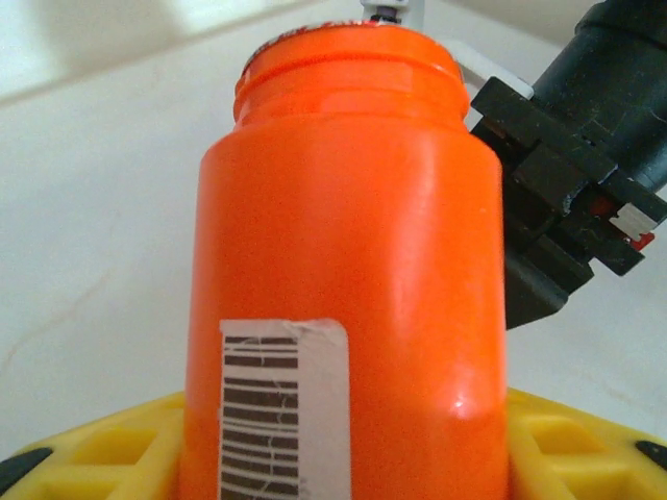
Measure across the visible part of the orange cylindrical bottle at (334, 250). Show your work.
Actual size ≈ 5.0 cm
Opposite edges: (195, 250), (502, 250)
Size in pixels = 502 - 195 = 307 px
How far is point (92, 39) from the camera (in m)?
0.465
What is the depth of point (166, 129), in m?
0.416
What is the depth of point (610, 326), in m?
0.294
